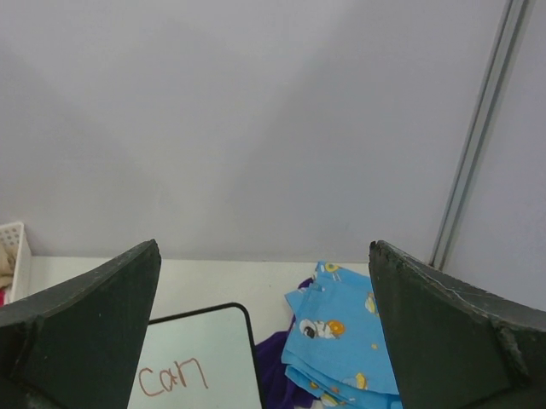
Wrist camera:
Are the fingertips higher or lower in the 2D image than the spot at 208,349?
In the 2D image, the fingertips appear higher than the spot at 208,349.
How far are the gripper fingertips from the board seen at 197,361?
35.5 cm away.
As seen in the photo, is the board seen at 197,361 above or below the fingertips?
The board seen at 197,361 appears below the fingertips in the photo.
